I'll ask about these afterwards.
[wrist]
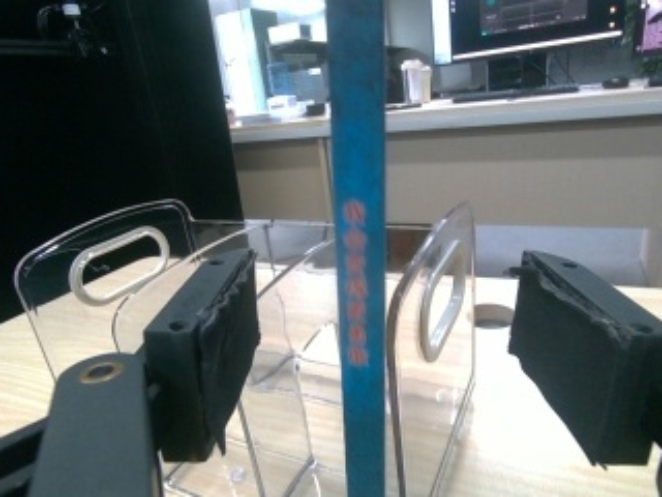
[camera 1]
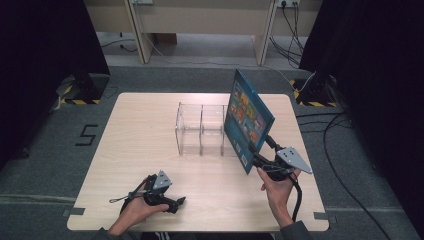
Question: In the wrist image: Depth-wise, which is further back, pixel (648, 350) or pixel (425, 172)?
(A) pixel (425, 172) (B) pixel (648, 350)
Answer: (A)

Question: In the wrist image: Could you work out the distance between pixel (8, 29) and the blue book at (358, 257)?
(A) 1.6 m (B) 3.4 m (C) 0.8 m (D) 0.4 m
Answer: (A)

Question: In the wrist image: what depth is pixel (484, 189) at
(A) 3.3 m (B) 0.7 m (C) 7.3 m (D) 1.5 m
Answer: (D)

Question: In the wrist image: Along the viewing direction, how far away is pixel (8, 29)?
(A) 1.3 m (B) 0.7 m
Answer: (A)

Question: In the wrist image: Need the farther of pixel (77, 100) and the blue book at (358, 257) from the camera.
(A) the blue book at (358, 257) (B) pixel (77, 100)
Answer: (B)

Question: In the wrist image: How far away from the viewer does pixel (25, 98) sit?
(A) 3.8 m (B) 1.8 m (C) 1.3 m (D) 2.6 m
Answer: (C)

